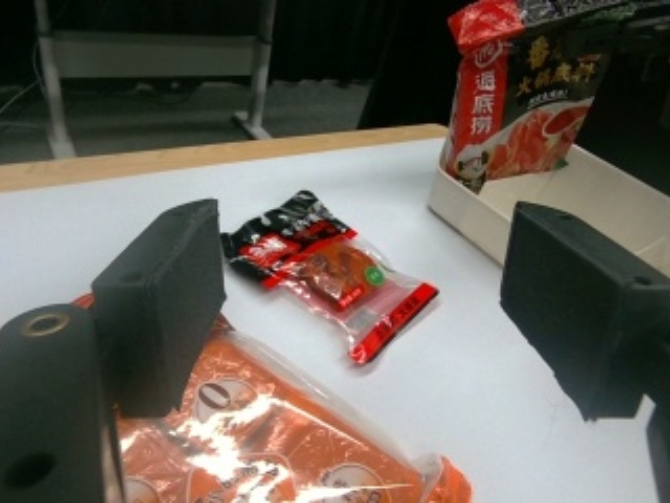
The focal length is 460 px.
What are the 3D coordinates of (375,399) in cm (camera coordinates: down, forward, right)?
(9.4, 28.8, 2.6)

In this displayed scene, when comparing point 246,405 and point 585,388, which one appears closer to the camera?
point 585,388

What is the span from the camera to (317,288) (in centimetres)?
33.5

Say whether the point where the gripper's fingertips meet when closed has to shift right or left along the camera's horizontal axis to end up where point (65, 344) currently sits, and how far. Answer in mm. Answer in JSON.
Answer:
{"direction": "left", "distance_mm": 43}

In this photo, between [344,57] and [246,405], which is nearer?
[246,405]

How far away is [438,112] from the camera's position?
150.1cm

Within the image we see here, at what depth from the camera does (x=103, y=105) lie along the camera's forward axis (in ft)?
6.285

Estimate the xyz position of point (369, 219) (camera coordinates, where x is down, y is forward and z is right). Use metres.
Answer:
(-0.032, 0.452, 0.034)

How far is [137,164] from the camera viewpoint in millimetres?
456

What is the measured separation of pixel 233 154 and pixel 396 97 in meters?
1.204

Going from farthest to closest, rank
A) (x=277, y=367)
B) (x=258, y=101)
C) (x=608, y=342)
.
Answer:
(x=258, y=101) → (x=277, y=367) → (x=608, y=342)

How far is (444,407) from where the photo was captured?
0.968 feet

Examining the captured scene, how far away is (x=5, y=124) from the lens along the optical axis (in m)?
1.617

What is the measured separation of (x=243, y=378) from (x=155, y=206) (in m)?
0.203

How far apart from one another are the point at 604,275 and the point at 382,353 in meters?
0.252

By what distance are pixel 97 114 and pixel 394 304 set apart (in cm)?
191.3

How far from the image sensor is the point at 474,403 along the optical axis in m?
0.302

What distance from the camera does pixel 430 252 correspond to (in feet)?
1.408

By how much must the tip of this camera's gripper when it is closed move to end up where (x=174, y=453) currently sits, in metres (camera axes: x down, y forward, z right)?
(0.101, 0.109, -0.082)

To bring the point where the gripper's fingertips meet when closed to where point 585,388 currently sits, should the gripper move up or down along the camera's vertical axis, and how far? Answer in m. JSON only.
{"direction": "down", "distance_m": 0.029}

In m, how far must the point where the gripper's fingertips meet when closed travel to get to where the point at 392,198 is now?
0.394

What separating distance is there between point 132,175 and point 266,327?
22.6 cm

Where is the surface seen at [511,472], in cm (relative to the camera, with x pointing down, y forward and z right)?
(13.2, 26.8, 10.5)

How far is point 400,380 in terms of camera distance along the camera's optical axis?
30.4 cm

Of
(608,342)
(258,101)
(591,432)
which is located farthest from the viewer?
(258,101)

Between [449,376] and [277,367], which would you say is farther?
[449,376]

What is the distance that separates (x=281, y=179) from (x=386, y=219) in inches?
4.58
